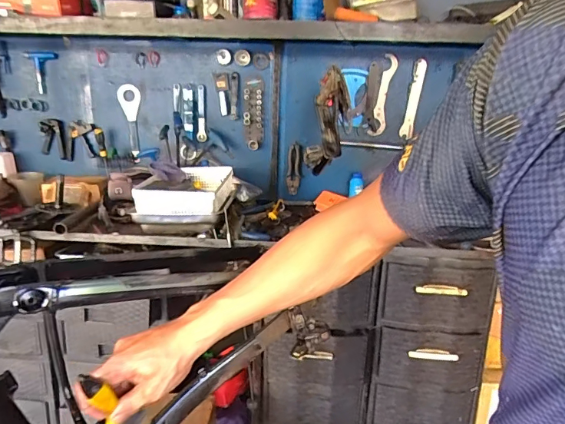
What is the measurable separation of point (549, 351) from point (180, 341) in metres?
0.357

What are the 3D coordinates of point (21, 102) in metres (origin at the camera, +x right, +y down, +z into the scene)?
(-0.944, -0.396, 1.546)

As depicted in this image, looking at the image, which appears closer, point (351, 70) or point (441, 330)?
point (441, 330)

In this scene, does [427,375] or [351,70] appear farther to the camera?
[351,70]

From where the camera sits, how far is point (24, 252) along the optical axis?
1.295 metres

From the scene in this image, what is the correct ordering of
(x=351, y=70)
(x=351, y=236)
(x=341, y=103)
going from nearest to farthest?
(x=351, y=236) → (x=341, y=103) → (x=351, y=70)

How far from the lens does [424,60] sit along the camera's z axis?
1.400 metres

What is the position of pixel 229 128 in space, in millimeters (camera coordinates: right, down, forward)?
(-187, -295, 1515)

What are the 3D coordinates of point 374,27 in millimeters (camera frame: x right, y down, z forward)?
(262, -527, 1218)

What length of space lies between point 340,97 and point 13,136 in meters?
1.190

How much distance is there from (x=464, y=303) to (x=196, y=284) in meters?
0.963

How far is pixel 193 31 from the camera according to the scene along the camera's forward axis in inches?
49.06

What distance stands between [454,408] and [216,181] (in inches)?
41.84

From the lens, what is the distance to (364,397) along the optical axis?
4.351 ft

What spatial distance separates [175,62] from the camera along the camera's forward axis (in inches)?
58.24

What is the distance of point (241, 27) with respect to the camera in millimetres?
1251

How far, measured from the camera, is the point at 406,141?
59.09 inches

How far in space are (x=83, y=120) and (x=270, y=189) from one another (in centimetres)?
73.1

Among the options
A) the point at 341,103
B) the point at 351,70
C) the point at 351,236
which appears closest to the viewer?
the point at 351,236

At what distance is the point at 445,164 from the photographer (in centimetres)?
34.1

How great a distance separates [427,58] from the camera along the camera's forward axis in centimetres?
139.9

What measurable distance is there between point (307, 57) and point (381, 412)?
117.1 cm

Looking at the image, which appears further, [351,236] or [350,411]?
[350,411]
